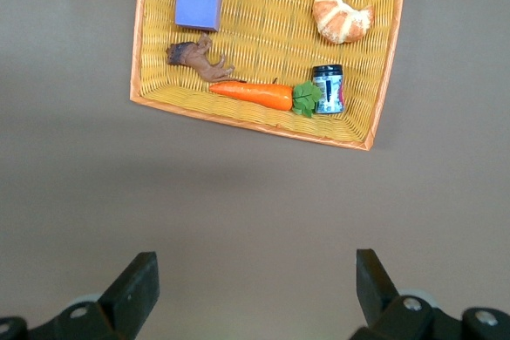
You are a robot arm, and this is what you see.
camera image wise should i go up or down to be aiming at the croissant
up
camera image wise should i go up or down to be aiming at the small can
up
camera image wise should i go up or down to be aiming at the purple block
up
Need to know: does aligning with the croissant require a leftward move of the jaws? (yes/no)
no
